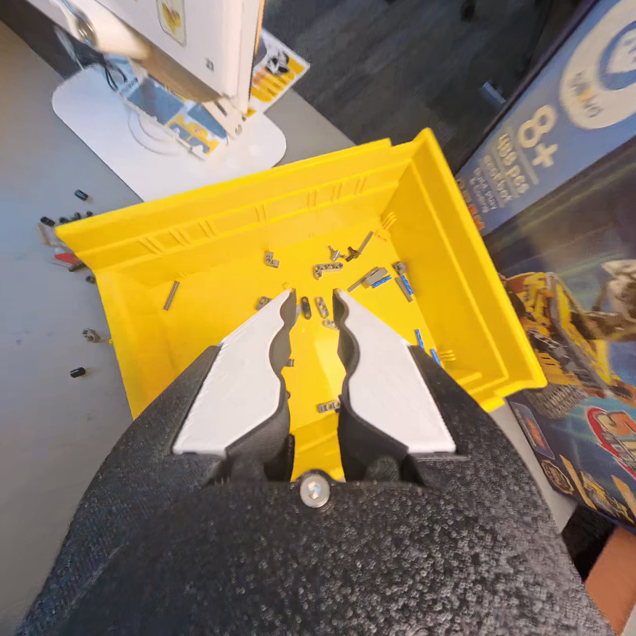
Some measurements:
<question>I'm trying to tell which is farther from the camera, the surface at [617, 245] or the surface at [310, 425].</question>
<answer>the surface at [310, 425]</answer>
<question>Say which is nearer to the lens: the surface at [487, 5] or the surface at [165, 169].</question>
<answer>the surface at [165, 169]</answer>
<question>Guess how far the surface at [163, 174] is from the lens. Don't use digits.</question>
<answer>twenty-nine centimetres</answer>
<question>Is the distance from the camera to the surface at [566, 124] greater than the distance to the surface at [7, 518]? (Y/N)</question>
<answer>N</answer>
